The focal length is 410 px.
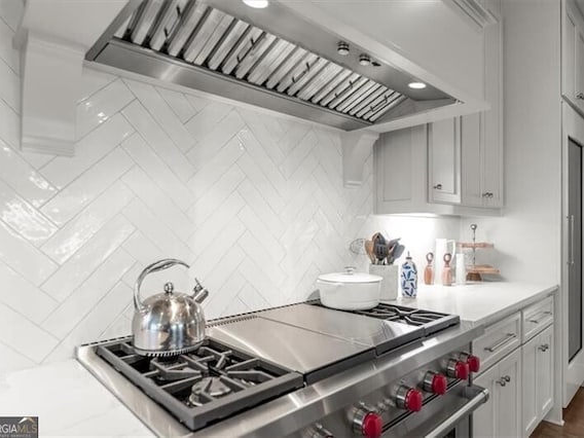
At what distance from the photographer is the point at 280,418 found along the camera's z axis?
815mm

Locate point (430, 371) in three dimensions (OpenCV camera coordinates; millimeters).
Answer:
(444, 490, 1315)

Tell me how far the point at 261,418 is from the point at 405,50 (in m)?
1.11

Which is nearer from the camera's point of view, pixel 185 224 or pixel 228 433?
pixel 228 433

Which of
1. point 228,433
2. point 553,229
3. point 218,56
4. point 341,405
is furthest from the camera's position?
point 553,229

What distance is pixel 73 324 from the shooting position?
1183mm

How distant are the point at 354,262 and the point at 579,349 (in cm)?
204

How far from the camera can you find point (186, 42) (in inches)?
47.4

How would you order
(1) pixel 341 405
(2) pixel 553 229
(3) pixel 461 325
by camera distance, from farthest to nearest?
(2) pixel 553 229 → (3) pixel 461 325 → (1) pixel 341 405

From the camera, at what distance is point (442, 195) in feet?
7.17

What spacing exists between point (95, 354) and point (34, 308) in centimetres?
20

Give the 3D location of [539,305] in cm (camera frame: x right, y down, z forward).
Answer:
(139, 49, 228)

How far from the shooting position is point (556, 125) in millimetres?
2612

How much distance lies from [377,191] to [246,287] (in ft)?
3.21

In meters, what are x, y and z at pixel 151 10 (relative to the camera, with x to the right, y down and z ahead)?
(-0.35, -0.53, 1.06)

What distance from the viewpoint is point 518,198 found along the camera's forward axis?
2.78 metres

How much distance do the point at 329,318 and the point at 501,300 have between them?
100 cm

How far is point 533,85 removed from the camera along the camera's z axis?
271 centimetres

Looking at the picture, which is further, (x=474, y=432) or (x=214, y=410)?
(x=474, y=432)

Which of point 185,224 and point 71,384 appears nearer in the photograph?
point 71,384

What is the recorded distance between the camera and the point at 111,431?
76 cm

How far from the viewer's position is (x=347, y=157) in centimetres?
204

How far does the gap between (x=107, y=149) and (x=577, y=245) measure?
309cm
